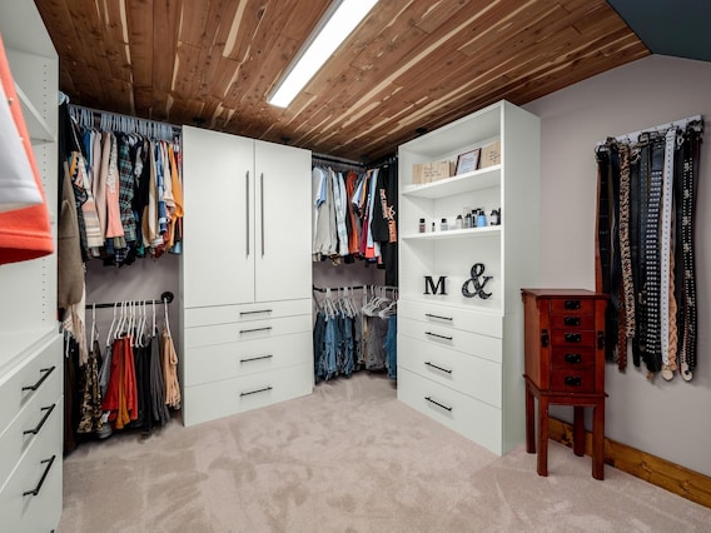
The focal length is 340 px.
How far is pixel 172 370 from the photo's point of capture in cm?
254

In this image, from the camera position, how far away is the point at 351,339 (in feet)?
11.3

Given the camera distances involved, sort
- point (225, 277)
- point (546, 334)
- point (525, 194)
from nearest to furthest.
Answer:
point (546, 334) → point (525, 194) → point (225, 277)

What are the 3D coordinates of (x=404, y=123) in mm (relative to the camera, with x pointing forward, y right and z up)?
(2882, 426, 1208)

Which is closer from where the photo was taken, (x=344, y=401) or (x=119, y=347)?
(x=119, y=347)

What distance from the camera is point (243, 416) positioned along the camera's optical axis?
2.67 metres

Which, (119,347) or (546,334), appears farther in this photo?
(119,347)

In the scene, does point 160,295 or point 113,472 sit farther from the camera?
point 160,295

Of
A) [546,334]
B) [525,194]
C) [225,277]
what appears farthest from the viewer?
[225,277]

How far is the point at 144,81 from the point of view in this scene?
7.42 feet

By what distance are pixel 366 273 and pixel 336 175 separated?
4.08 ft

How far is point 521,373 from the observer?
2181 mm

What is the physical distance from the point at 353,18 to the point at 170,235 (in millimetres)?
1813

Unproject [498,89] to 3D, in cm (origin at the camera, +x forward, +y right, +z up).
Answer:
(225, 96, 118)

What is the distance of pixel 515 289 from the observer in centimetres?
217

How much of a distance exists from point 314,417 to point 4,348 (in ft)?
6.06

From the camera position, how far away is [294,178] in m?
2.96

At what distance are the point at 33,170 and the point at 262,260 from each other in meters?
2.33

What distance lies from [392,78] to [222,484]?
2532 millimetres

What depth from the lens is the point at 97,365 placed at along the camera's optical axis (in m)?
2.31

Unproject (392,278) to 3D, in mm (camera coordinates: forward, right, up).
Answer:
(3206, 356, -111)

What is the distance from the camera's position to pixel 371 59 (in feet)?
6.32

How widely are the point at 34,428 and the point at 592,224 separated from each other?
282cm
